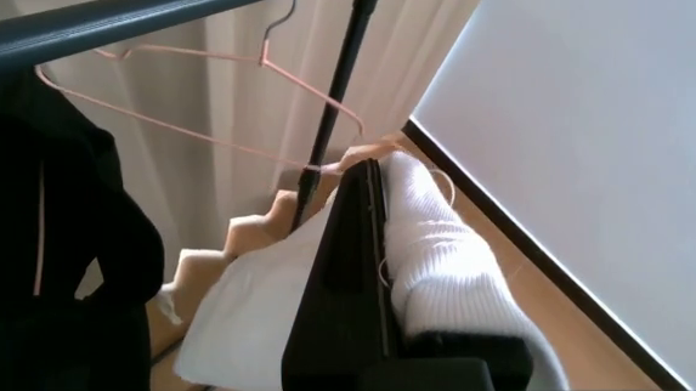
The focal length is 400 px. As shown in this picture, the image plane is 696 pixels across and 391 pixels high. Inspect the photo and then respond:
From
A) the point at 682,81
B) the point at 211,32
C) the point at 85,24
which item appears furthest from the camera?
the point at 682,81

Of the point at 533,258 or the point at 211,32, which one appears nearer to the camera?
the point at 211,32

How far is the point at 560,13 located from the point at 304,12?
0.799 meters

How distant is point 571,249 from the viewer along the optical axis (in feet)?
4.972

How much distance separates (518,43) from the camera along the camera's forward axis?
4.146 ft

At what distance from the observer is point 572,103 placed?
1.233 metres

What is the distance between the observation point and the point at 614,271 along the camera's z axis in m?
1.421

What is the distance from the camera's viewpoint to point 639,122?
1.115m

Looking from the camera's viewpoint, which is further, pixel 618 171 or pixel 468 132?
pixel 468 132

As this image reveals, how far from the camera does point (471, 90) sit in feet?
4.903

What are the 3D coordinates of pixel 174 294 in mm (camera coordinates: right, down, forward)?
(-572, 326, 1319)

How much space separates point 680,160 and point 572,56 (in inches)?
16.46

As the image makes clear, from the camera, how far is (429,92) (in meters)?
1.663

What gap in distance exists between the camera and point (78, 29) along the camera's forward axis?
6.51 inches

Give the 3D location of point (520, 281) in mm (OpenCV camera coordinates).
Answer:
(709, 351, 1622)

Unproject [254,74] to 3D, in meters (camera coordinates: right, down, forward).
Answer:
(-0.208, -0.270, 0.883)

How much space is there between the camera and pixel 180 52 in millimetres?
661

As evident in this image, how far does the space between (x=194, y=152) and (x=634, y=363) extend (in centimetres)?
172.6

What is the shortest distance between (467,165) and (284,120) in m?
0.950

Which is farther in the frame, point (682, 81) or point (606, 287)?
point (606, 287)

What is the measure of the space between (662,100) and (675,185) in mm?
258

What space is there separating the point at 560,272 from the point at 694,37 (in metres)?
0.956

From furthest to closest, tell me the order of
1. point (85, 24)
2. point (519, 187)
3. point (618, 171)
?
1. point (519, 187)
2. point (618, 171)
3. point (85, 24)
